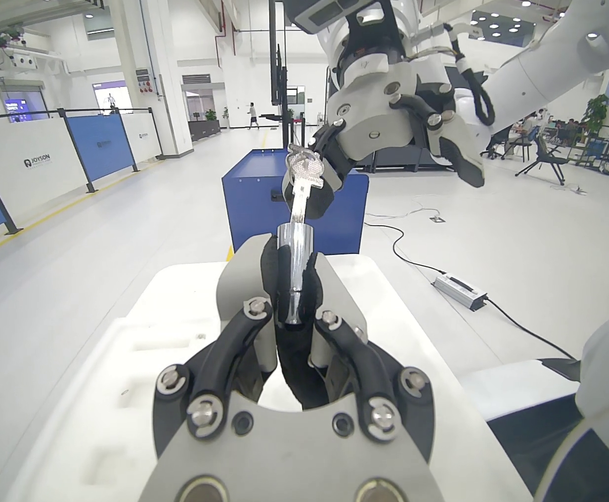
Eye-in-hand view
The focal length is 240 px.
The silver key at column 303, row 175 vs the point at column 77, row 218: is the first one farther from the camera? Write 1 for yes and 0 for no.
0
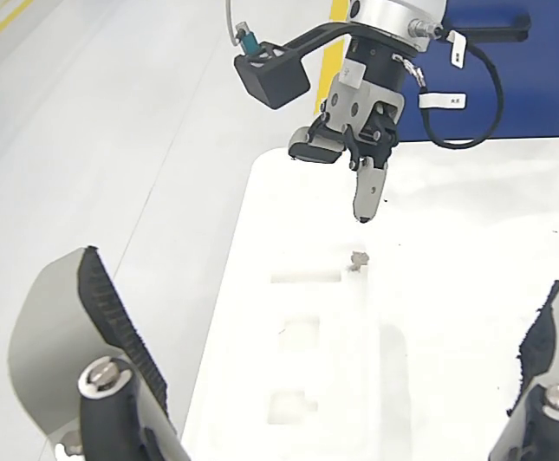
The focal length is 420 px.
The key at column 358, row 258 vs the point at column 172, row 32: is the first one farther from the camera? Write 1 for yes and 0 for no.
0
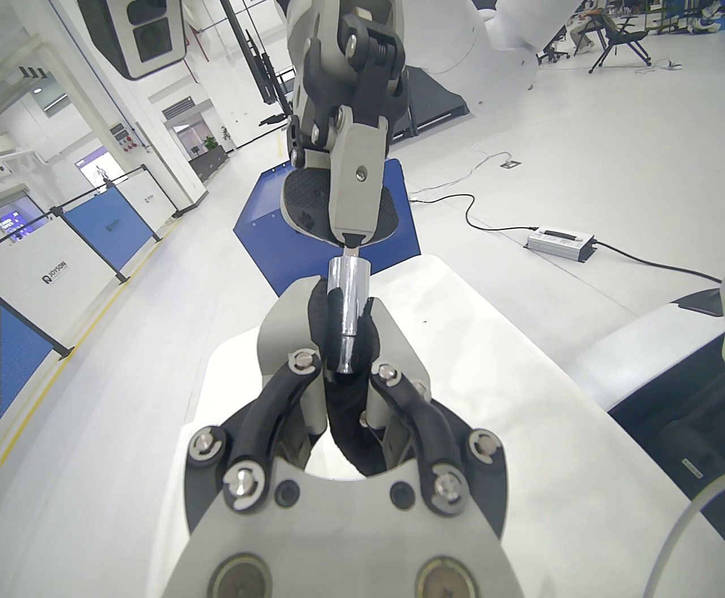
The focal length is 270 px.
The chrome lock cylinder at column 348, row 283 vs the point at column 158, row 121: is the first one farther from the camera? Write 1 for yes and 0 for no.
0
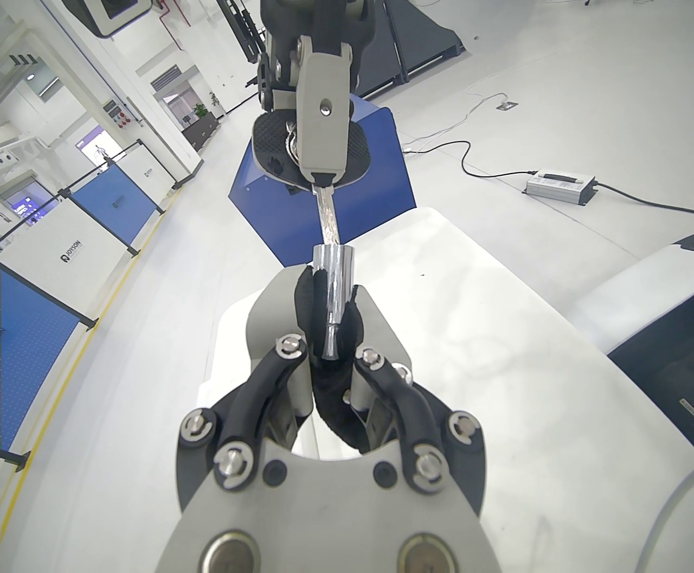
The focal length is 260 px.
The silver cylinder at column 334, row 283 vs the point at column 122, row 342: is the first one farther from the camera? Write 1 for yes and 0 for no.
0
